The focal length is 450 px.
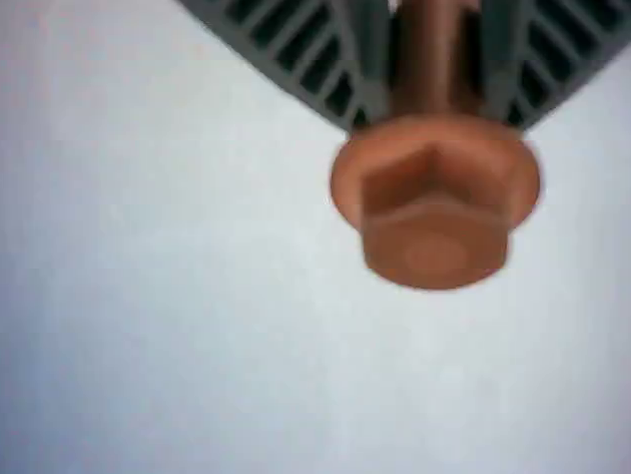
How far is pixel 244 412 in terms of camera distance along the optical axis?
25.6 cm

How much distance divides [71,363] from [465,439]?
224mm

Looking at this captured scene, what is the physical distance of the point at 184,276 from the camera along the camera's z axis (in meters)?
0.222

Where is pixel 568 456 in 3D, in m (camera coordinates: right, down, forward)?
(0.149, 0.130, 0.268)

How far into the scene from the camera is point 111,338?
237 millimetres

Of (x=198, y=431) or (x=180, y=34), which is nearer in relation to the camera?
(x=180, y=34)

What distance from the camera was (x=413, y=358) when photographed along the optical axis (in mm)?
240

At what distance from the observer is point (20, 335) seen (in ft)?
0.776

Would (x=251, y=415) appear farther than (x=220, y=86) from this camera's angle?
Yes

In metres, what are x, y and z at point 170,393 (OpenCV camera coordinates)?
(-0.080, 0.086, 0.252)

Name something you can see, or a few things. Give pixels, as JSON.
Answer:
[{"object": "copper bolt", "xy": [433, 202]}]

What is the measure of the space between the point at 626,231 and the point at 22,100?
272mm

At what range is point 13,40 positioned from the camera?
0.587ft

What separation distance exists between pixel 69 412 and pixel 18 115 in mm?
165

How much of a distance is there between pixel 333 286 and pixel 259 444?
11.4 cm

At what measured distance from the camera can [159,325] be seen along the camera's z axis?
0.234 m

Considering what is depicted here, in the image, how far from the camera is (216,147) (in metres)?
0.196
